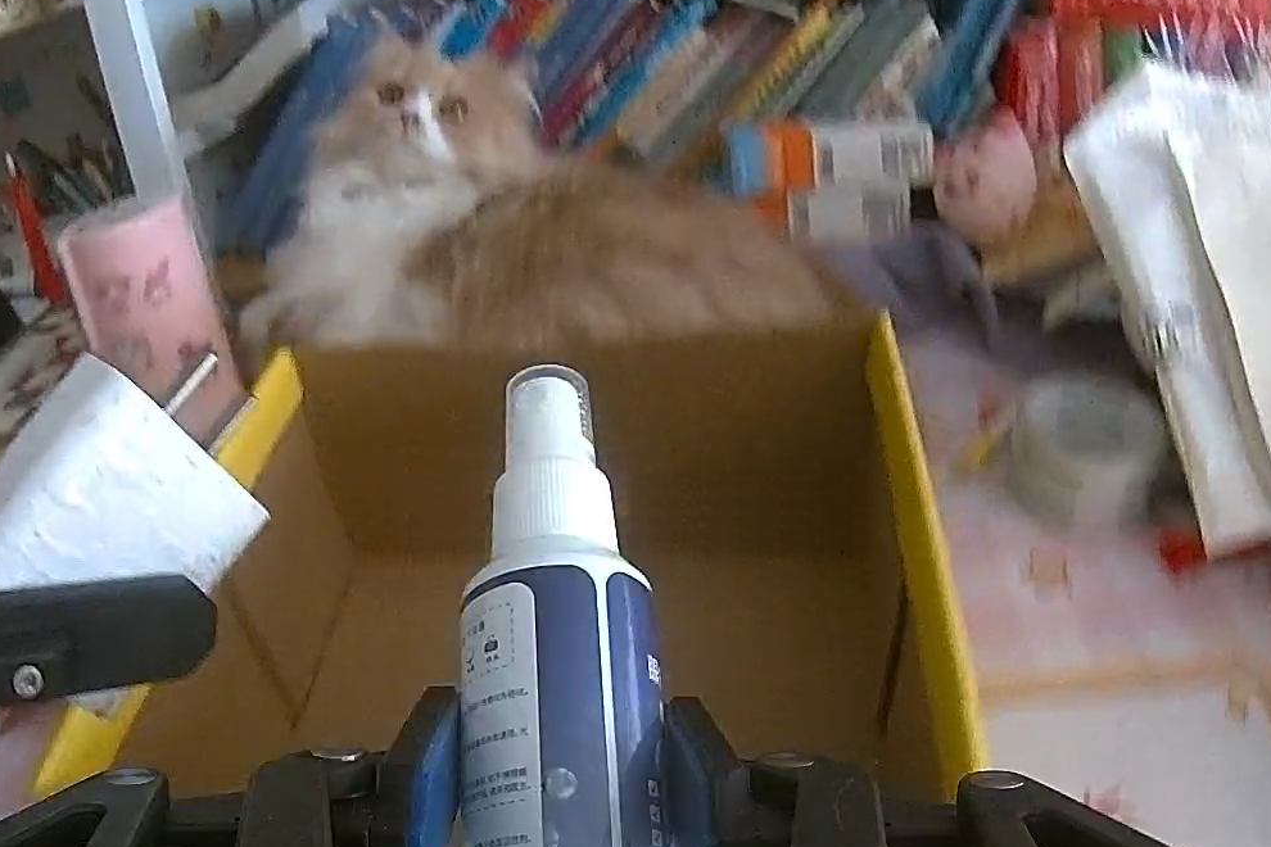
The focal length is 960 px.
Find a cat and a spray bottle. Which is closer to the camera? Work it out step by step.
Cat: at (512, 236), depth ≈ 50.5 cm
Spray bottle: at (557, 673), depth ≈ 12.8 cm
Comparison: 12.8 < 50.5
Answer: spray bottle
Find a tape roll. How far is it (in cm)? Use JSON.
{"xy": [1090, 448], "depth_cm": 41.7}
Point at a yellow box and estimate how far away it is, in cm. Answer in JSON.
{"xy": [930, 557], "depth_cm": 24.3}
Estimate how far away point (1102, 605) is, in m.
0.374
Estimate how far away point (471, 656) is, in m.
0.137
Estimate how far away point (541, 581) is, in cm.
13.7
